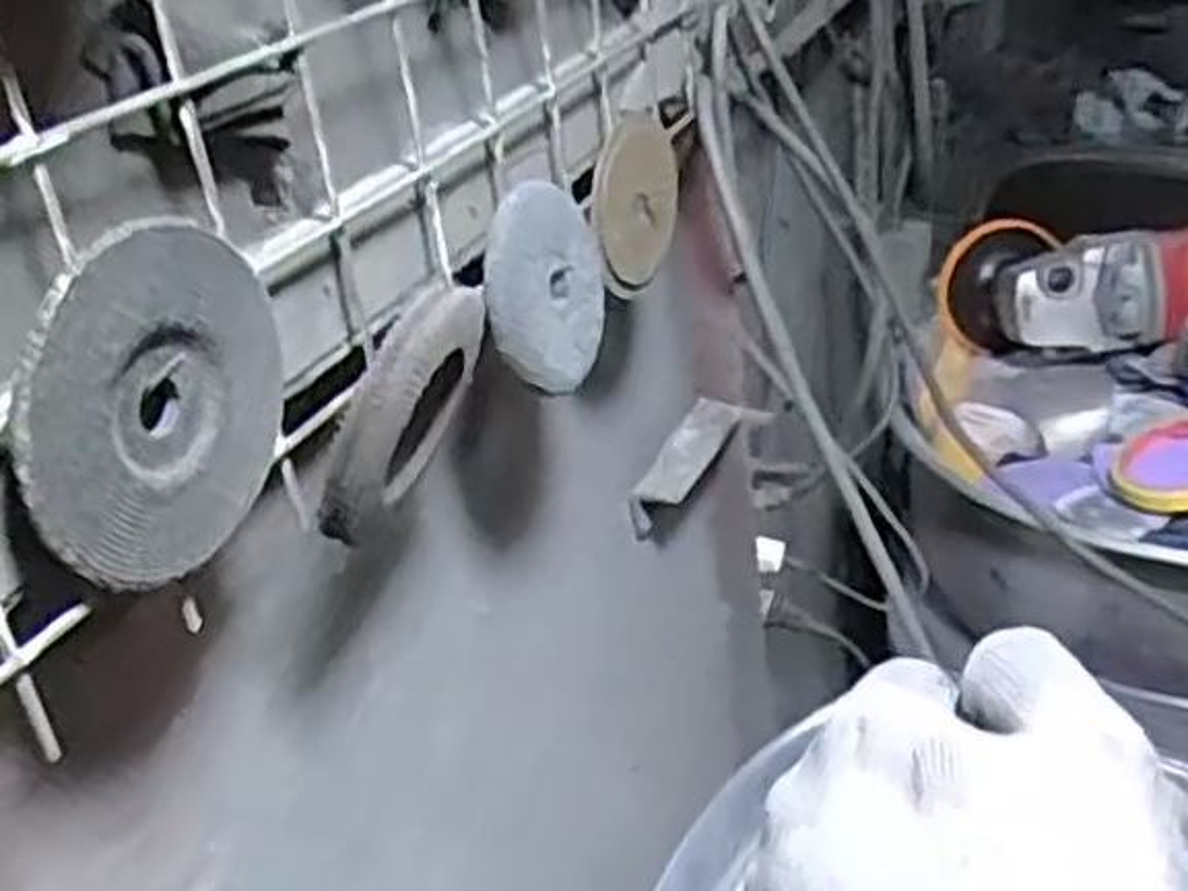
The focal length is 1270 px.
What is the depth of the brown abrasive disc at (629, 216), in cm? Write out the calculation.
Edge pixels: (634, 111), (634, 294)
True span ≈ 8.7 cm
Apparent span = 294 - 111 = 183 px
Distance from the camera = focal length · true span / apparent span = 1270 · 8.7 / 183 = 60.4 cm
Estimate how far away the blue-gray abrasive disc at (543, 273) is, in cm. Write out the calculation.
Edge pixels: (545, 179), (543, 392)
True span ≈ 8.7 cm
Apparent span = √((545 - 543)² + (392 - 179)²) = 213 px
Distance from the camera = focal length · true span / apparent span = 1270 · 8.7 / 213 = 51.9 cm
